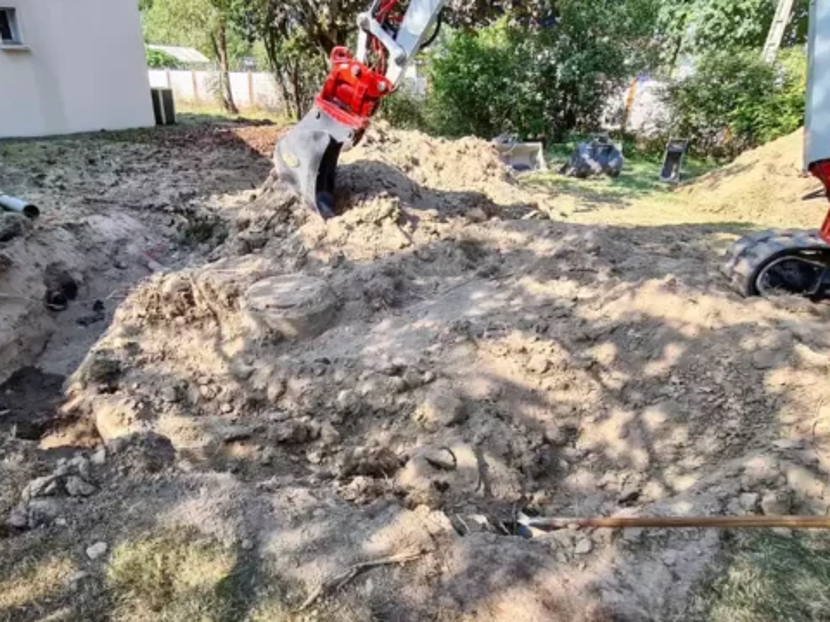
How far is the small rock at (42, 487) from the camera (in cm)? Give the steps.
Edge pixels: (21, 492), (58, 480)
Physical size ~ 17.0 cm
Size in pixels = sqrt((58 - 21)**2 + (492 - 480)**2) = 39 px
Focal length ~ 590 px
Distance from the camera = focal length * physical size / size in pixels = 590 * 17.0 / 39 = 257.2 cm
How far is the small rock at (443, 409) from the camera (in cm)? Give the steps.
Edge pixels: (412, 413), (468, 413)
Physical size ~ 31.1 cm
Size in pixels = 468 - 412 = 56 px
Distance from the camera = focal length * physical size / size in pixels = 590 * 31.1 / 56 = 327.7 cm
